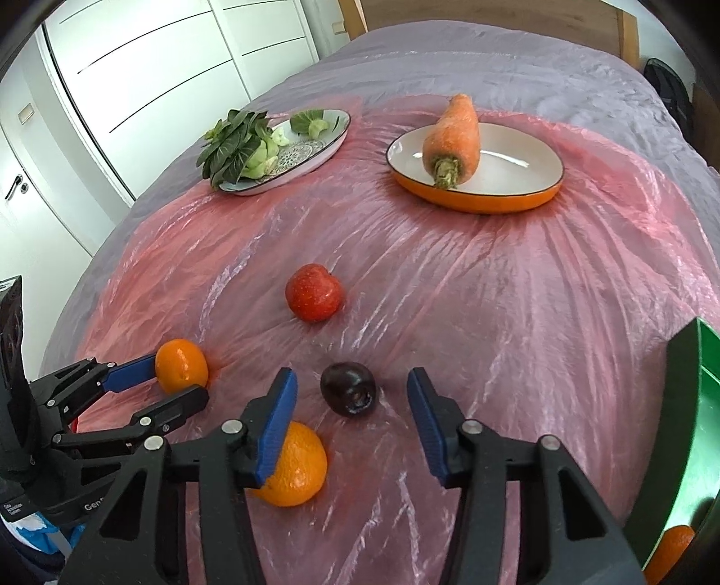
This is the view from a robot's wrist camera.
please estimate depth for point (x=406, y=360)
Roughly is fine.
Around 14 centimetres.

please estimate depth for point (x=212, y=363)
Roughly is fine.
Around 17 centimetres.

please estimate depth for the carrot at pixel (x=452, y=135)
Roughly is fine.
Around 18 centimetres.

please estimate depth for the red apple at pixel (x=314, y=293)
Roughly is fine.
Around 15 centimetres.

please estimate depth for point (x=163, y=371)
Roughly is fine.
Around 15 centimetres.

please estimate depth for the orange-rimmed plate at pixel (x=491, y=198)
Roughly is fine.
Around 17 centimetres.

